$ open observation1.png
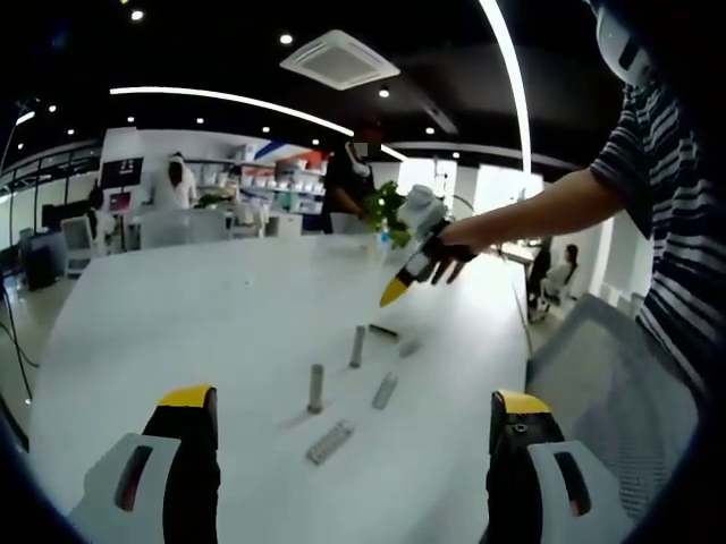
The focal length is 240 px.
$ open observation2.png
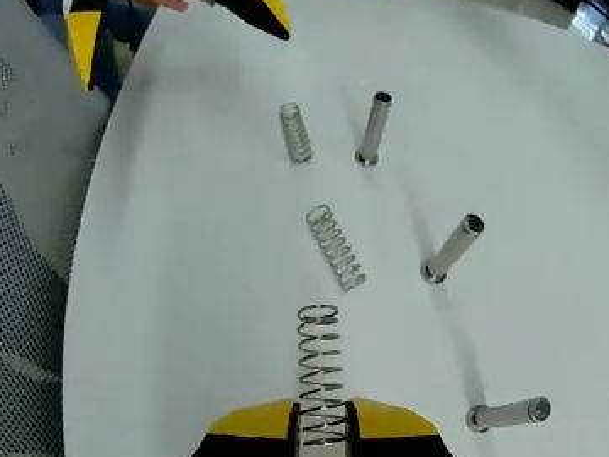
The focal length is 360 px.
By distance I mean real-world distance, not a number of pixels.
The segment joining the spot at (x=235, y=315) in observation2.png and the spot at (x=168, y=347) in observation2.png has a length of four centimetres.
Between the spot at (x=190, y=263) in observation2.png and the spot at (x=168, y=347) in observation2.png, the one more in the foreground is the spot at (x=168, y=347) in observation2.png.
